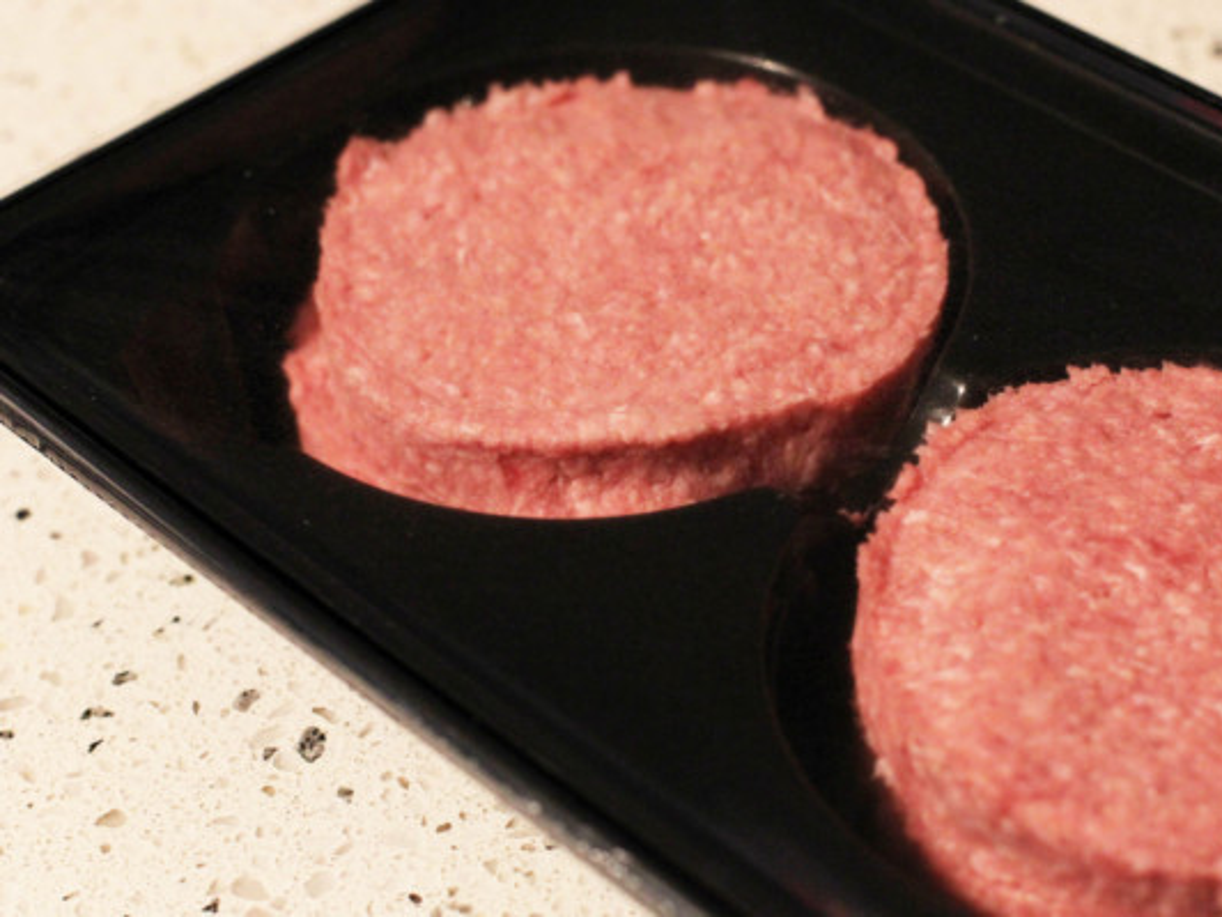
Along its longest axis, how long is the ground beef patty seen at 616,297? Probably 10.3 centimeters.
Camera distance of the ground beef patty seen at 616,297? That's 36.4 centimeters.
